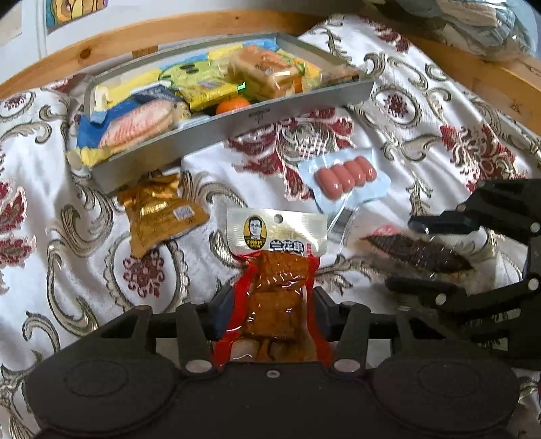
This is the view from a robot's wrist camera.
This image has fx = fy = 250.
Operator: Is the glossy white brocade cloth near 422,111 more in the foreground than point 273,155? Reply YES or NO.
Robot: NO
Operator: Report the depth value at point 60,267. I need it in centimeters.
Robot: 13.2 centimeters from the camera.
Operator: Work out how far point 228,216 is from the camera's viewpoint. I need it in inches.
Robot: I'd estimate 7.2 inches.
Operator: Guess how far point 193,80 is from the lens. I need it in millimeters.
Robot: 300 millimeters from the camera.
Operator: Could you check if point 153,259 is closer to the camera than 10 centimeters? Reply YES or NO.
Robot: NO
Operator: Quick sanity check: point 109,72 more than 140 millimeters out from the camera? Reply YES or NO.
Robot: YES
